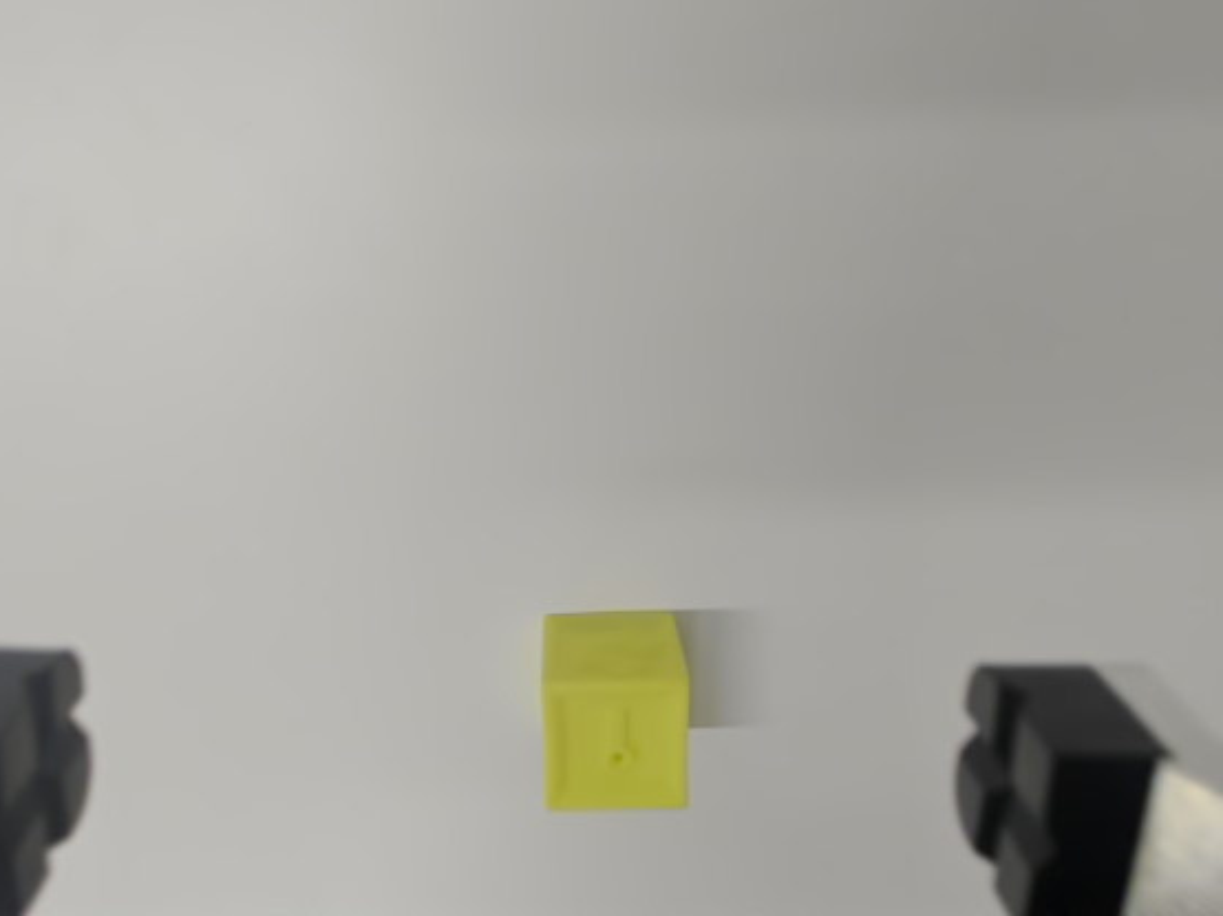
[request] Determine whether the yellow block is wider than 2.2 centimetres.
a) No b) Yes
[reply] b)
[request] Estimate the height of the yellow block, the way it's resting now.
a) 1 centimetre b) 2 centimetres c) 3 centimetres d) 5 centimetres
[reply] d)
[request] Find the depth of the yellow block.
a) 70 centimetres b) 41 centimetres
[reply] b)
